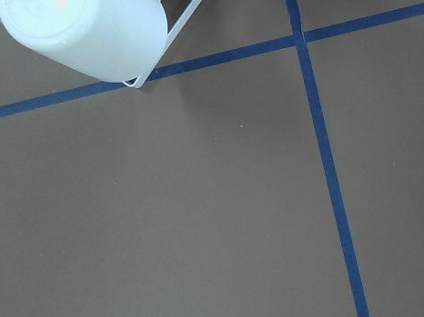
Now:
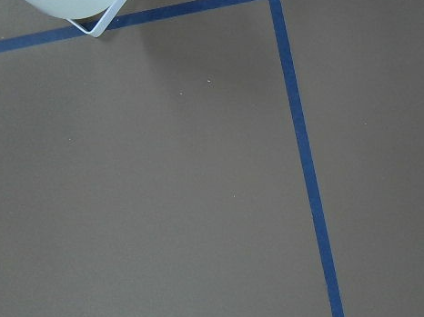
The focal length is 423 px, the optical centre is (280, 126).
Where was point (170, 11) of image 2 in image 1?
[205, 61]
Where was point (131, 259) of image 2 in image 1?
[172, 295]
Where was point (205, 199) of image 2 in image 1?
[240, 238]
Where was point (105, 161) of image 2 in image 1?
[147, 202]
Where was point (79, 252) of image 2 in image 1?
[125, 288]
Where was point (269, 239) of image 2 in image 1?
[303, 277]
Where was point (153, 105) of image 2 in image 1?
[190, 150]
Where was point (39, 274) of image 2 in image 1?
[89, 309]
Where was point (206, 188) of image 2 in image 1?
[242, 227]
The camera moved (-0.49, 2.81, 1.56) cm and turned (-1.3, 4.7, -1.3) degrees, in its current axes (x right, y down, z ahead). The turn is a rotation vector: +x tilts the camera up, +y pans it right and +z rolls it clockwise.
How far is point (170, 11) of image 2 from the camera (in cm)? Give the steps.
Match in image 1: (205, 61)
Lens distortion: small
Without the rotation = (205, 61) rotated by (1.3, -4.7, 1.3) degrees = (170, 48)
Disparity in y = 48 - 11 = 37 px
Pixels from centre = 48 - 126 = -78 px
Depth = (focal length · move down - pixels from centre · move ahead) / disparity = (423 · 2.81 - (-78) · 1.56) / 37 = (1188.63 - (-121.68)) / 37 = 1310.31 / 37 = 35.4 cm
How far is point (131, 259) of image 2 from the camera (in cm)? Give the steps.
Match in image 1: (172, 295)
Lens distortion: small
Without the rotation = (172, 295) rotated by (1.3, -4.7, 1.3) degrees = (131, 285)
Disparity in y = 285 - 259 = 26 px
Pixels from centre = 285 - 126 = 159 px
Depth = (focal length · move down - pixels from centre · move ahead) / disparity = (423 · 2.81 - 159 · 1.56) / 26 = (1188.63 - 248.04) / 26 = 940.59 / 26 = 36.2 cm
